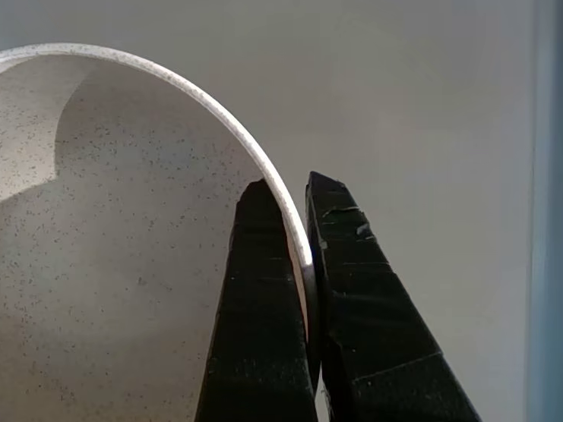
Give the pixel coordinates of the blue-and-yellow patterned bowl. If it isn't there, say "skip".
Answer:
skip
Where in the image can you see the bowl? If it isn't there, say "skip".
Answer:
[22, 281]
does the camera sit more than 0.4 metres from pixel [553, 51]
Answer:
Nope
